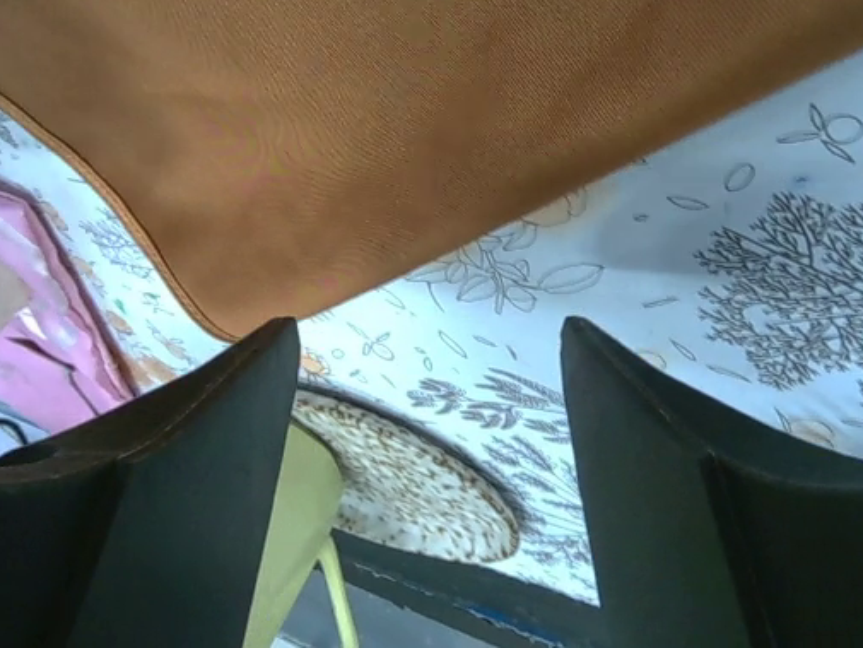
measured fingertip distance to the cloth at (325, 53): 6.9 cm.
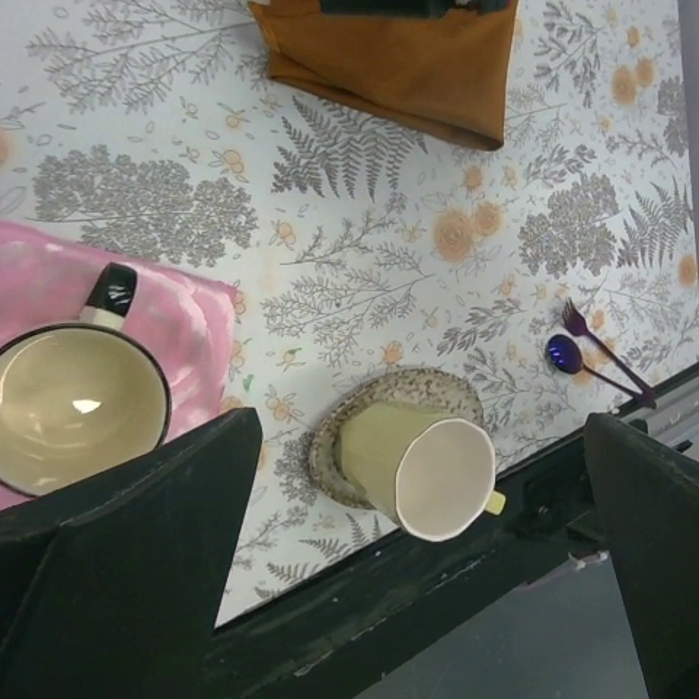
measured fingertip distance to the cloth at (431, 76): 39.9 cm.
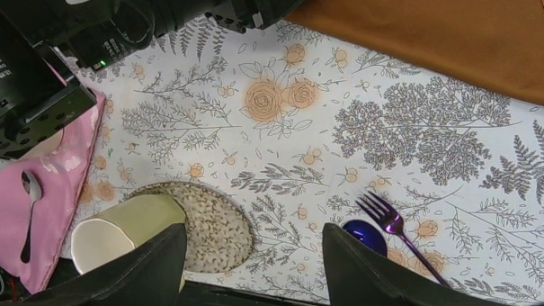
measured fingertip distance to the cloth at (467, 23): 27.9 cm.
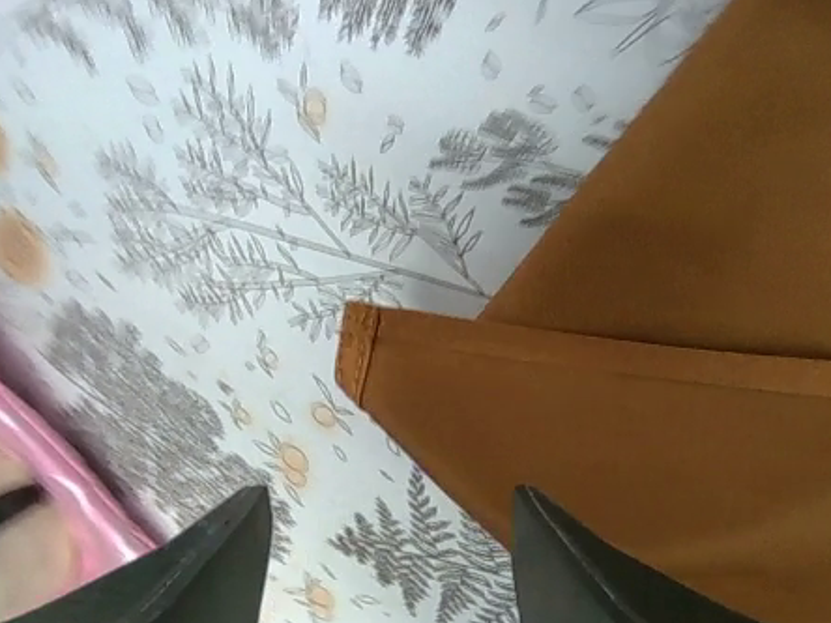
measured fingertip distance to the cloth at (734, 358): 9.3 cm.
